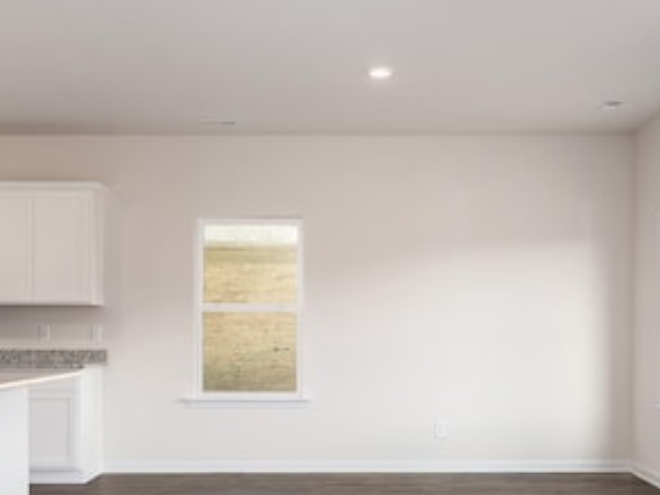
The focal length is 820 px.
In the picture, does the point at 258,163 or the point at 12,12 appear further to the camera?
the point at 258,163

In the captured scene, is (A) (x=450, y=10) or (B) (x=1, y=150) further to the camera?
(B) (x=1, y=150)

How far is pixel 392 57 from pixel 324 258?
2.22 m

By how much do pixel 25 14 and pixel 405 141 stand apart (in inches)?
125

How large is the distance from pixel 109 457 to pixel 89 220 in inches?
74.5

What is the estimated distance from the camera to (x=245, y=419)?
6.54m

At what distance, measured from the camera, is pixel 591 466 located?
6.30m

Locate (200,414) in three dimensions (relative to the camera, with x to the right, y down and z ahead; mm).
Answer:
(-1040, 1355, 6567)

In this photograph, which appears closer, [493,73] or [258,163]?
[493,73]

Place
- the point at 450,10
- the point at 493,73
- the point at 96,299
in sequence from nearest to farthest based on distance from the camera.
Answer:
the point at 450,10, the point at 493,73, the point at 96,299

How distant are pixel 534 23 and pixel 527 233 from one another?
8.53ft

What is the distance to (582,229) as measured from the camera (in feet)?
21.3

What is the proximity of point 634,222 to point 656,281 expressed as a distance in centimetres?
69

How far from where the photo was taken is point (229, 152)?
675 cm

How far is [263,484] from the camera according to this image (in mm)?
5981

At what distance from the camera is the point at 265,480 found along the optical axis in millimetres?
6156

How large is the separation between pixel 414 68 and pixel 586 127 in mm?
2016

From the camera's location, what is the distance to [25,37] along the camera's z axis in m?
4.60

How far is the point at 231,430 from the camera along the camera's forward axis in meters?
6.53

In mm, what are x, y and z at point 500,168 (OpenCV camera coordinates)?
(1386, -630, 6597)

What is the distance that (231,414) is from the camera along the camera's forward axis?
21.5ft

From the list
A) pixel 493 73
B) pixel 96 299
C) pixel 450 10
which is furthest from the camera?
pixel 96 299

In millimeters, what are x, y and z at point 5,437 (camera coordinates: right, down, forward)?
(-1900, 1127, 4878)
